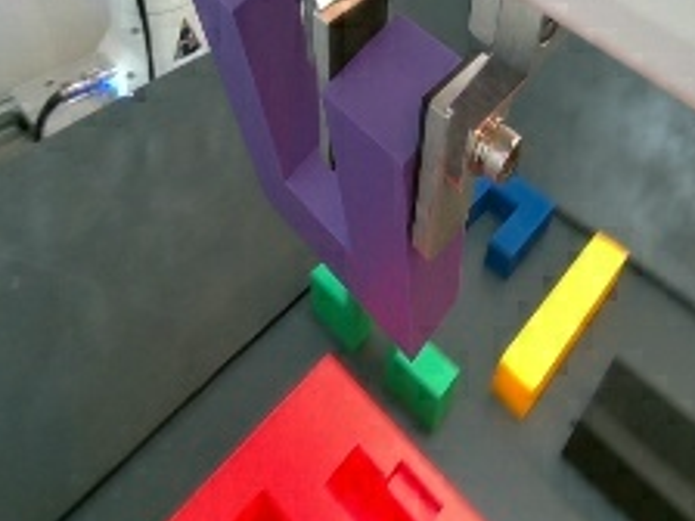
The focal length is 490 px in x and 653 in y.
Prompt: The long yellow bar seen at 522,373, length end to end (mm)?
Response: about 204 mm

Prompt: Judging from the image, how far is the long yellow bar seen at 522,373 from the blue block seen at 525,215 (mm)?
Response: about 181 mm

Prompt: How much distance separates the camera from the long yellow bar seen at 522,373 (mm)?
Response: about 444 mm

